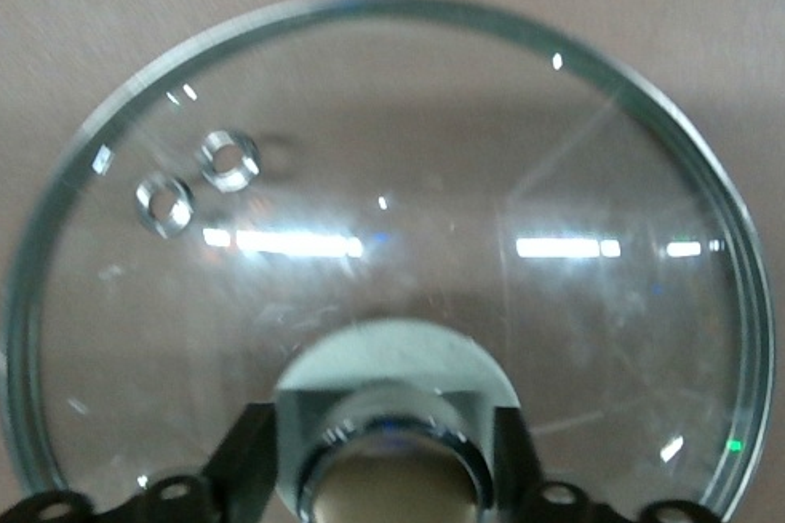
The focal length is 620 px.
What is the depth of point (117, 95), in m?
0.181
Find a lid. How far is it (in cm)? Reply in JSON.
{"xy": [323, 168], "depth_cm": 18.6}
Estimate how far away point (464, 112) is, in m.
0.185
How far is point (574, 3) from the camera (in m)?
0.184
